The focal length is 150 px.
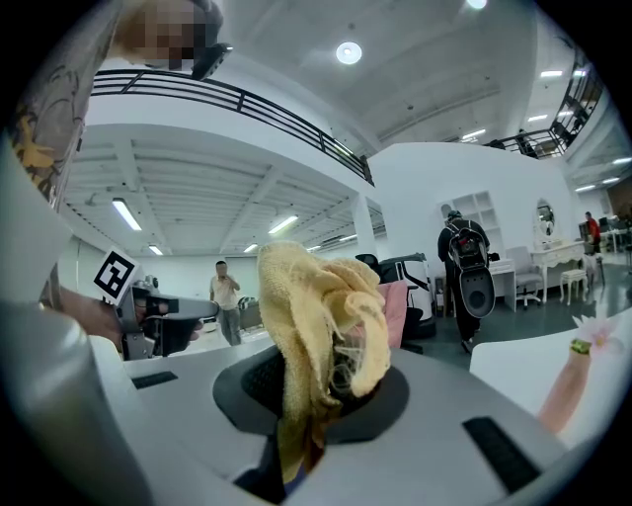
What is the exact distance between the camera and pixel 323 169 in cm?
188.8

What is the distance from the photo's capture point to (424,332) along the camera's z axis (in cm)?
145.7

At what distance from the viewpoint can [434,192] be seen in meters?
2.196

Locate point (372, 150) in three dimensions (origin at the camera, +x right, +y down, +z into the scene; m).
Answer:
(2.007, -3.734, 4.432)

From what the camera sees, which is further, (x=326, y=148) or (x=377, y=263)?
(x=326, y=148)

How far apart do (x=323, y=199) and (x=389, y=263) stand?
6.447 feet

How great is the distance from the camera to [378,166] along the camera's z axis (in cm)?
305.6

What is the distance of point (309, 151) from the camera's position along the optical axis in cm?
174.4

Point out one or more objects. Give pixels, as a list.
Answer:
- crumpled yellow terry cloth [319,314]

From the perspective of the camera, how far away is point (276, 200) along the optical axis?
2.736m

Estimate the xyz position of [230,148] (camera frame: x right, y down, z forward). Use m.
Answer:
(-0.856, -1.069, 1.167)

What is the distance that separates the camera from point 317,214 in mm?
3791

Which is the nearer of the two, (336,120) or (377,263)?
(377,263)

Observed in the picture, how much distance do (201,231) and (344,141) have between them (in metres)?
5.915

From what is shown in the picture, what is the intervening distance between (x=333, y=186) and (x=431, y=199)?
6.137ft

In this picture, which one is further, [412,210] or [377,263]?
[412,210]

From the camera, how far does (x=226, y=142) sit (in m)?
1.076

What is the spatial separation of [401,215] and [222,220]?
393.2 centimetres
